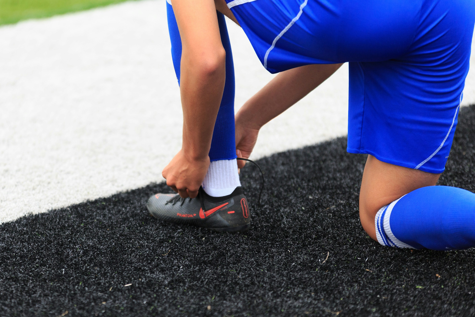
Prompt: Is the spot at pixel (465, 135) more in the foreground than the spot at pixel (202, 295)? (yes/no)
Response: no

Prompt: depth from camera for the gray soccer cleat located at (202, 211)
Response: 1.95 meters

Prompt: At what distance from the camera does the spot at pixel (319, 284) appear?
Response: 1.74 meters

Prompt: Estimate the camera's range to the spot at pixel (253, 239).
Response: 1.92 meters

